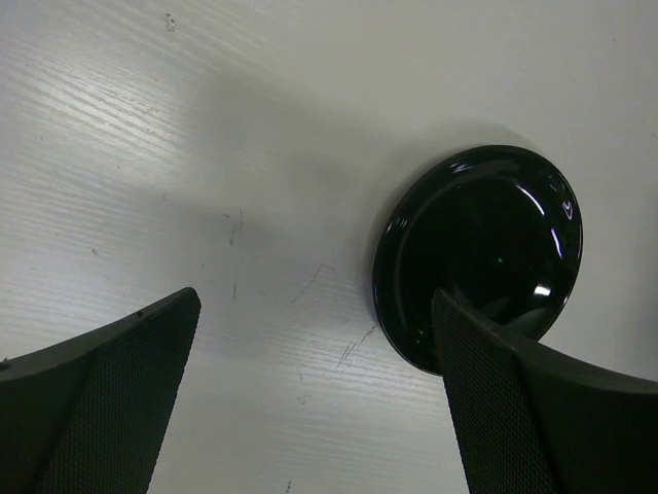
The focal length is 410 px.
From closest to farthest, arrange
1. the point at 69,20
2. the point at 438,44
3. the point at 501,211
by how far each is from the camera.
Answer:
the point at 69,20 → the point at 438,44 → the point at 501,211

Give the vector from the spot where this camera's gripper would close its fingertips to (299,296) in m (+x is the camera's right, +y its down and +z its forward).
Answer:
(-0.011, 0.010, 0.088)

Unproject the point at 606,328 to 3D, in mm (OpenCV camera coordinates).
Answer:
(221, 62, 318)

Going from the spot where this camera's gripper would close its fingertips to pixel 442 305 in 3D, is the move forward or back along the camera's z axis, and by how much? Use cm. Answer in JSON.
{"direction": "back", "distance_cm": 1.8}

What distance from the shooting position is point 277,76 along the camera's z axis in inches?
7.94

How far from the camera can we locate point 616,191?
0.930ft

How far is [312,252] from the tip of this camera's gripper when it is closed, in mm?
84

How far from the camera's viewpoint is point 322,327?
24.7 centimetres

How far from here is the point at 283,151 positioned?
0.21 m

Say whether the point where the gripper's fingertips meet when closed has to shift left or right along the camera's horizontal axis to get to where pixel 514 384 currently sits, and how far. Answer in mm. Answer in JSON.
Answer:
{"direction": "right", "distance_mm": 43}

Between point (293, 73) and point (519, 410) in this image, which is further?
point (293, 73)

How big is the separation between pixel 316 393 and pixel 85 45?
0.731 ft

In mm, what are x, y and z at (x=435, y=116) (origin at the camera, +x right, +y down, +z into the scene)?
(61, -77, 231)

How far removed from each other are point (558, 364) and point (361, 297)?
17.0 cm

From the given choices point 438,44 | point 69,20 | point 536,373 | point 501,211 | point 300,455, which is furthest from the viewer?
point 300,455

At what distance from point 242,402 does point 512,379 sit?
199 millimetres

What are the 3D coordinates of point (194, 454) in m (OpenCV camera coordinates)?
(-0.082, 0.125, 0.245)

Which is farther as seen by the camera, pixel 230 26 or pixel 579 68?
pixel 579 68

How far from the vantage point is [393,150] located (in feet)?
0.75

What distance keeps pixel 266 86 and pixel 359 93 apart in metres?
0.05

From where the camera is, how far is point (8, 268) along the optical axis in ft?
0.62

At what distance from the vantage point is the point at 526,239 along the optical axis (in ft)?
0.85

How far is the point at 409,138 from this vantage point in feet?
0.75

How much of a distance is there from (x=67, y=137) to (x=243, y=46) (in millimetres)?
92

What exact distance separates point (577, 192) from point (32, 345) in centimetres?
34.0

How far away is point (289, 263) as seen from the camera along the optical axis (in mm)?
230

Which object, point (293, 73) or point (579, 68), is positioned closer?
point (293, 73)
